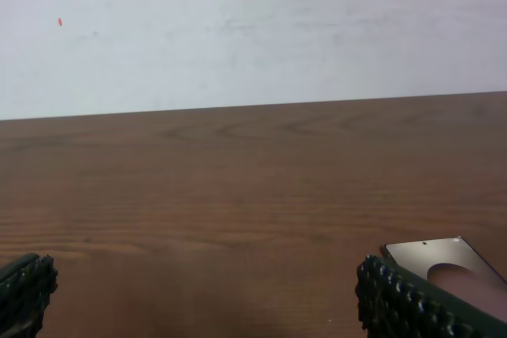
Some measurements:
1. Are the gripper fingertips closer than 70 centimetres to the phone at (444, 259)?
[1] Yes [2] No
[1] Yes
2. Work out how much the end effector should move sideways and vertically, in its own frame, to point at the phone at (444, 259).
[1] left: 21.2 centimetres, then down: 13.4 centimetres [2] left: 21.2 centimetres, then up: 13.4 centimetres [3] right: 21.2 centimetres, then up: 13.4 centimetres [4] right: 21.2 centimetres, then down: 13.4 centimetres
[4] right: 21.2 centimetres, then down: 13.4 centimetres
